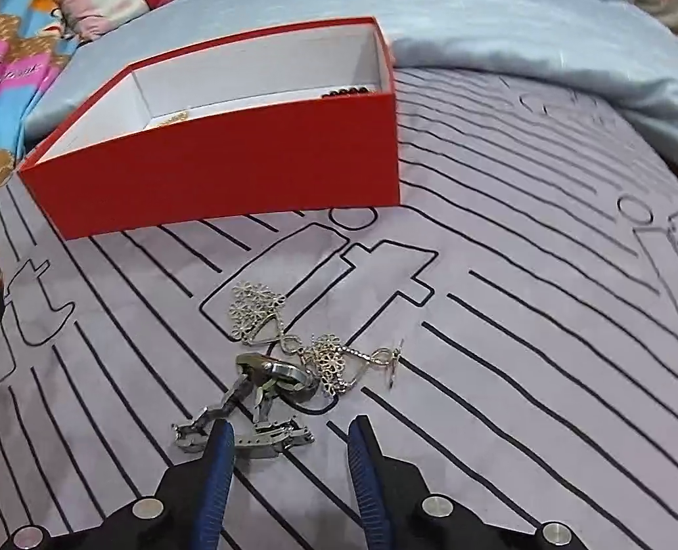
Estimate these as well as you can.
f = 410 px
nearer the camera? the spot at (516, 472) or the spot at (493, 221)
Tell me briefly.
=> The spot at (516, 472), I think.
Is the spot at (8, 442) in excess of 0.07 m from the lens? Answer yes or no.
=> yes
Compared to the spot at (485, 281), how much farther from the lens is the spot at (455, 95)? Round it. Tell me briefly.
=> Around 0.13 m, I think.
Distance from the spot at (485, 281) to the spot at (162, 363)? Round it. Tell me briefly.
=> Looks like 0.15 m.
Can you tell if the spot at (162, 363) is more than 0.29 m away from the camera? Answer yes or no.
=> no
